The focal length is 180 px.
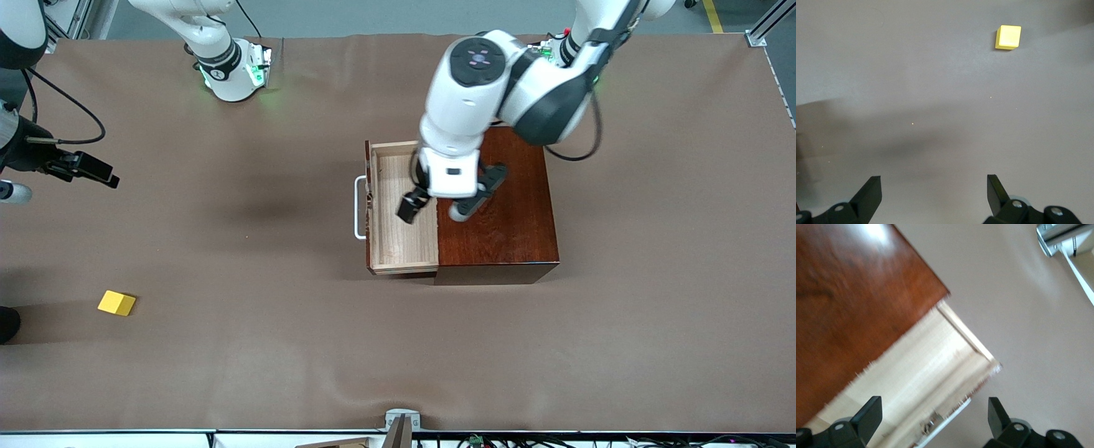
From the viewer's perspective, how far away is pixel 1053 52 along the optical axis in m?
0.48

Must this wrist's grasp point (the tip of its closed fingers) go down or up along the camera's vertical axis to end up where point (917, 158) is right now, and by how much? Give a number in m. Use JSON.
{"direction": "down", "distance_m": 0.083}

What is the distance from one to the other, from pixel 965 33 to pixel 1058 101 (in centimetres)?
32.7

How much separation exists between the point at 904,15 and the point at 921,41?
8.1 centimetres

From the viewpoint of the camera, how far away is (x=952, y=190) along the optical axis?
58.4 centimetres

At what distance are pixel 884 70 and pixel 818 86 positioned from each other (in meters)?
0.21

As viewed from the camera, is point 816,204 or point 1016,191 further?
point 816,204

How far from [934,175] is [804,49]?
0.54 meters

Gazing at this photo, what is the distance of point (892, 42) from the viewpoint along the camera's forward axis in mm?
506

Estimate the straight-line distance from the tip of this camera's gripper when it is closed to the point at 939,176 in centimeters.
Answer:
43.9

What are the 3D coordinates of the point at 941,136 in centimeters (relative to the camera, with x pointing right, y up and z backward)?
(-1.3, -7.4, -55.0)

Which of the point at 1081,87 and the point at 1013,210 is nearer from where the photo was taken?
the point at 1013,210

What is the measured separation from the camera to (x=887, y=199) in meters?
0.60

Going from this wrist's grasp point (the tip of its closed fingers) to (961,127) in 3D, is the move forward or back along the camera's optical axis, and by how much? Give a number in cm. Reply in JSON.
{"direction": "forward", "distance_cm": 37.7}

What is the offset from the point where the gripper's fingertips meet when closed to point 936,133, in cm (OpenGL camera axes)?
(-1.7, -0.4, -38.5)

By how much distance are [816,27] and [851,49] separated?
4.53 inches

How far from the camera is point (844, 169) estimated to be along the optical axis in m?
0.59

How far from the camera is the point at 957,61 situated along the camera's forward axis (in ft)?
1.66

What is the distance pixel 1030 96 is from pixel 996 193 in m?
0.45

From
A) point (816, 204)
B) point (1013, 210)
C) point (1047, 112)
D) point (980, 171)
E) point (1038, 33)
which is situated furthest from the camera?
point (816, 204)

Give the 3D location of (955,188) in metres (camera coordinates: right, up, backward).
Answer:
(0.030, -0.246, -0.582)

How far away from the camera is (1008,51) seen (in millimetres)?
491

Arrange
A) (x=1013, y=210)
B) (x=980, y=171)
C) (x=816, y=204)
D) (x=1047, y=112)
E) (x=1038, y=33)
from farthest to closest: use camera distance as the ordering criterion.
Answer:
(x=816, y=204) > (x=980, y=171) > (x=1047, y=112) > (x=1038, y=33) > (x=1013, y=210)

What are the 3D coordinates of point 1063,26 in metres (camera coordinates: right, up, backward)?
(0.308, 0.227, -0.470)

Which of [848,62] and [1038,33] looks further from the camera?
[848,62]

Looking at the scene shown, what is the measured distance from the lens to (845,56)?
0.52m

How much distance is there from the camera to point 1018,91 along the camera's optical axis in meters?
0.51
